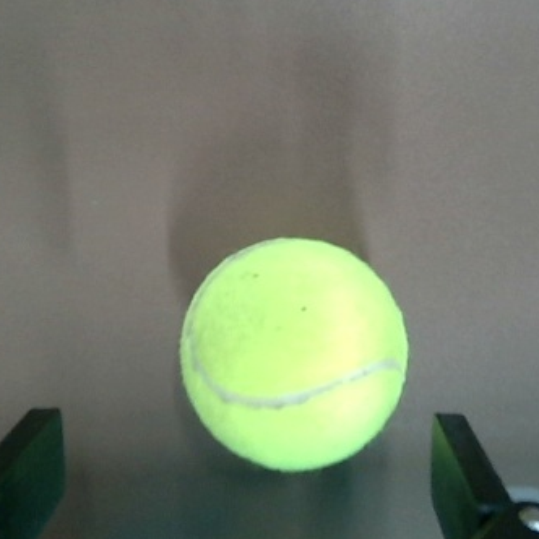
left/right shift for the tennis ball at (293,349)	1 cm to the right
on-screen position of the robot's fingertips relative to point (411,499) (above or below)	above
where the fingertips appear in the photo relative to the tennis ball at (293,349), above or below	below
